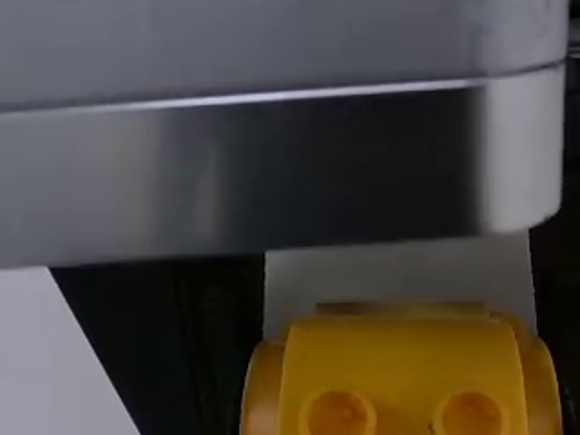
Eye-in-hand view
> Compute the depth of the spot at <432, 316> in camera coordinates.
(1) 10 centimeters
(2) 15 centimeters
1
> For the log: distance between the spot at <390, 352> and the spot at <316, 370>? No need to be exact.
1 centimeter
> From the spot at <517, 287>, how far is the spot at <432, 345>?
(1) 8 centimeters
(2) 4 centimeters
1
> What is the direct line distance between the spot at <49, 419> and the spot at <432, 316>?
(1) 20 centimeters
(2) 10 centimeters
(3) 41 centimeters
2
> What's the depth to the spot at <517, 287>?
(1) 2 centimeters
(2) 16 centimeters
(3) 8 centimeters
(4) 4 centimeters
2
